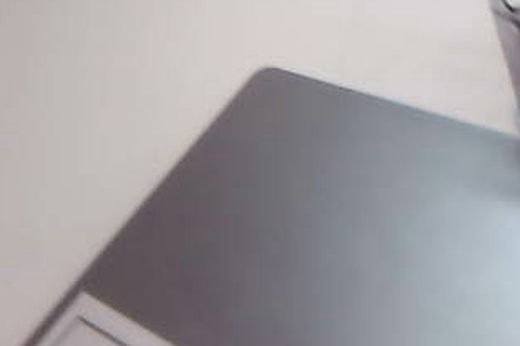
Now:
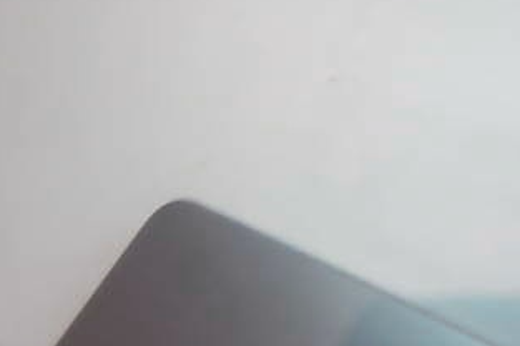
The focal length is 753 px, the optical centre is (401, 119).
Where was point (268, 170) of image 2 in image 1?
[308, 66]
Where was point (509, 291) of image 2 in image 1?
[446, 113]
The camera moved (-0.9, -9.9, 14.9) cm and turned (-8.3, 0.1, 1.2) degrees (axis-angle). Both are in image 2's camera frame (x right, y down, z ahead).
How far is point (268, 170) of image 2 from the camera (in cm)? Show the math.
In image 1: (308, 66)
Lens distortion: small
Corrected for the turn = (308, 66) rotated by (8.3, -0.1, -1.2) degrees = (302, -44)
Parallax in y = -44 − 170 = -214 px
Pixels from centre = -44 − 119 = -163 px
Depth = (focal length × move down − pixels from centre × move ahead) ÷ parallax = (753 × (-9.9) − (-163) × 14.9) ÷ (-214) = (-7454.7 − (-2428.7)) ÷ (-214) = -5026 ÷ (-214) = 23.5 cm
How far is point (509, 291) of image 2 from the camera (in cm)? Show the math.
In image 1: (446, 113)
Lens distortion: small
Corrected for the turn = (446, 113) rotated by (8.3, -0.1, -1.2) degrees = (444, 2)
Parallax in y = 2 − 291 = -289 px
Pixels from centre = 2 − 119 = -117 px
Depth = (focal length × move down − pixels from centre × move ahead) ÷ parallax = (753 × (-9.9) − (-117) × 14.9) ÷ (-289) = (-7454.7 − (-1743.3)) ÷ (-289) = -5711.4 ÷ (-289) = 19.8 cm
